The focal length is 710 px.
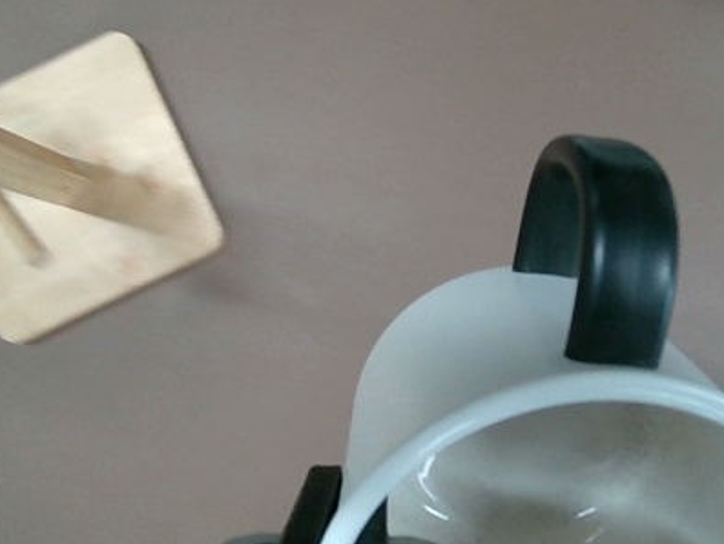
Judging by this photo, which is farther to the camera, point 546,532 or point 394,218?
point 394,218

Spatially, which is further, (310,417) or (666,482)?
(310,417)

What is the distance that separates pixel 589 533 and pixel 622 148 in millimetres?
109

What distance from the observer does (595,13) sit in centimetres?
46.5

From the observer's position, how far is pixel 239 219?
1.542 feet

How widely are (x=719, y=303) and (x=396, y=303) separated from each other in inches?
8.33

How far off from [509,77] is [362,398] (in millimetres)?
362

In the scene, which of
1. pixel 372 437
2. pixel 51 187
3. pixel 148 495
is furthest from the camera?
pixel 148 495

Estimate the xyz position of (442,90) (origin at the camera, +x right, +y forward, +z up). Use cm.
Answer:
(5.4, 46.8, 12.1)

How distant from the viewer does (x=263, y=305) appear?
46.7cm

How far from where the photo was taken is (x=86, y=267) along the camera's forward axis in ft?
1.523

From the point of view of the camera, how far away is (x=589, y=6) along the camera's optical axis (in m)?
0.466

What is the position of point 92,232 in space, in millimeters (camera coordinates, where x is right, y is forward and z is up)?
(-175, 465, 26)

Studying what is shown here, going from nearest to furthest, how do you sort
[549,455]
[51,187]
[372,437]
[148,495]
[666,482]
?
[372,437], [666,482], [549,455], [51,187], [148,495]

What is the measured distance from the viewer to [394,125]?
1.536 feet

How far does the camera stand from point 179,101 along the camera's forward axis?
1.558ft

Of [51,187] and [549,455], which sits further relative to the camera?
[51,187]

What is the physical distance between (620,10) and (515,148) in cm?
11.9

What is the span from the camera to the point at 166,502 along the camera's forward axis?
0.464m

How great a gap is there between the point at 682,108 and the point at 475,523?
1.211ft

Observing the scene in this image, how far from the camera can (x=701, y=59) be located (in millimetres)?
461

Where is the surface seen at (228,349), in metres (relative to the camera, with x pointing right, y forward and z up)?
(-0.087, 0.467, -0.051)

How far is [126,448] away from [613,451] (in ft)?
1.200
